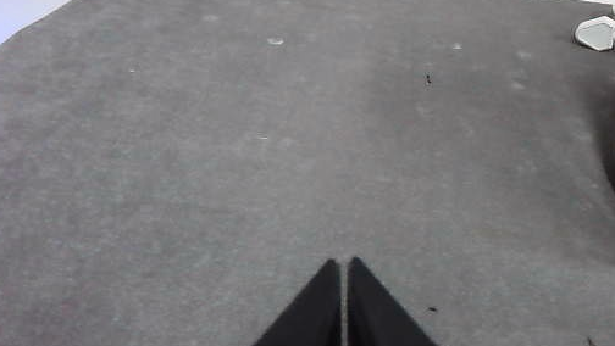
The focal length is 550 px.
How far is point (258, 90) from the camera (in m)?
0.43
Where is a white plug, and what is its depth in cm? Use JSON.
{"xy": [597, 33], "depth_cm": 57.1}
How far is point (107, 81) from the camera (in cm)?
42.5
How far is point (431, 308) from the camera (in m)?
0.27
